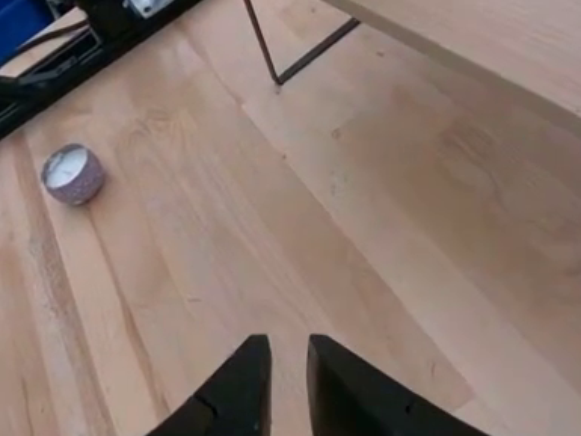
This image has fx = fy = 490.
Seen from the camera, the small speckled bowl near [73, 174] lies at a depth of 49.1 centimeters.
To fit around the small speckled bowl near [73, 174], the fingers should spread 6.0 centimeters.
